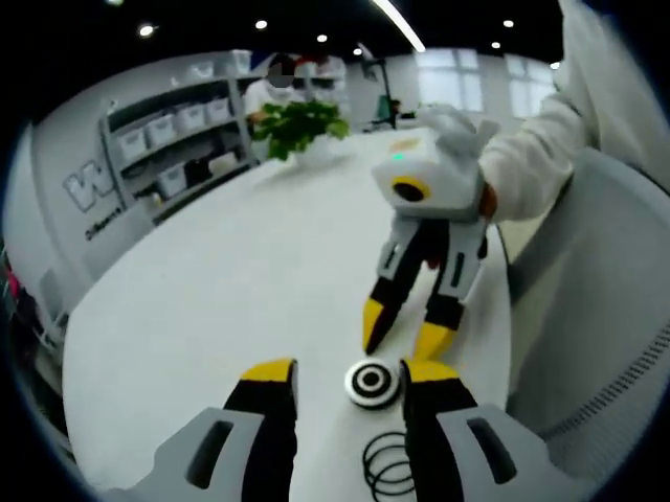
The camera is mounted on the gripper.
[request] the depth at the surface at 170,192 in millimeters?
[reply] 1636
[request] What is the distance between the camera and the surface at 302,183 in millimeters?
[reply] 668
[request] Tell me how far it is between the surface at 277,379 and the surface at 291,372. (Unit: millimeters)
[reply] 8
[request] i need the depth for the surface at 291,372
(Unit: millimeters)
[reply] 91
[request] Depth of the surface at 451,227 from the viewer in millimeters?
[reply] 158
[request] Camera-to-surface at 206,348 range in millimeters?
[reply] 215
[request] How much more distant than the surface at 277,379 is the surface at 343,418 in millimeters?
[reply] 59
